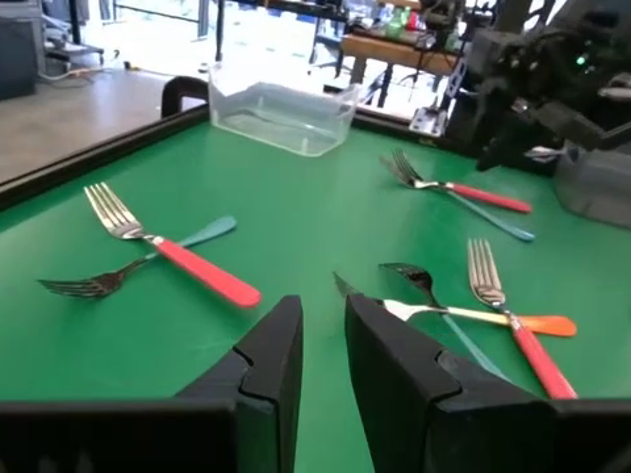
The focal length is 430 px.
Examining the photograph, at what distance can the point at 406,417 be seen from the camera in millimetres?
68

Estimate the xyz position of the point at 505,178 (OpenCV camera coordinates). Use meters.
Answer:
(0.270, -0.084, 0.630)

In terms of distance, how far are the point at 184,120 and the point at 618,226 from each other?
57.1cm

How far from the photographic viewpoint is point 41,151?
220.6 centimetres

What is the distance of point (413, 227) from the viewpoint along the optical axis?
0.448 metres

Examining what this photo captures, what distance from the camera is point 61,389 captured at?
0.217 meters

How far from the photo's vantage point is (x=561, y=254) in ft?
1.501

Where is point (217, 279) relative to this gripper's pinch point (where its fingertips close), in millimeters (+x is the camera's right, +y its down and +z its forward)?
(-71, 10, 184)

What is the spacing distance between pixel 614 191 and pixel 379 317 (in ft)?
1.856

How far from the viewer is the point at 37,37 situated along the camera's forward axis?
9.287 ft

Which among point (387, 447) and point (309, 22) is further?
point (309, 22)

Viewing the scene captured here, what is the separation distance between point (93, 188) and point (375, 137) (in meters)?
0.450

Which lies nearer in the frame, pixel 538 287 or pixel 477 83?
pixel 538 287

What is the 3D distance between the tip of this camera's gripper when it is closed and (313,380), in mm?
161

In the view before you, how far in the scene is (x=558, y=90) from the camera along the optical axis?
1.365 feet

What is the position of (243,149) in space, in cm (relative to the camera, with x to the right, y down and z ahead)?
(-9.5, -11.5, 55.6)

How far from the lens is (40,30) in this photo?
2840 mm

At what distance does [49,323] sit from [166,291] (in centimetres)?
7.6

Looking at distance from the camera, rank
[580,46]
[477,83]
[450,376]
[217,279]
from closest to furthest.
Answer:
[450,376] < [217,279] < [580,46] < [477,83]

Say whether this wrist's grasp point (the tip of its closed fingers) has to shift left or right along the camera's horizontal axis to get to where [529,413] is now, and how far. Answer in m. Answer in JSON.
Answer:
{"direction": "right", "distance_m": 0.018}

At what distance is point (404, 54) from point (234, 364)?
6.785 ft

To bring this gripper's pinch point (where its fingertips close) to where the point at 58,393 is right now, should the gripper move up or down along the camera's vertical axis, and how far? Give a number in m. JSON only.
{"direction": "down", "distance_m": 0.064}

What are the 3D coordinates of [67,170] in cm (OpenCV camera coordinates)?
(-24.4, -6.5, 40.0)

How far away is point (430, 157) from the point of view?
25.85 inches

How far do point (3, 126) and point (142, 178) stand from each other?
2.654 meters

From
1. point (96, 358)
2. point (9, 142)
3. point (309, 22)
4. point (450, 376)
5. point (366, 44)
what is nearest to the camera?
point (450, 376)

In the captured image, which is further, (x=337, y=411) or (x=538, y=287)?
(x=538, y=287)
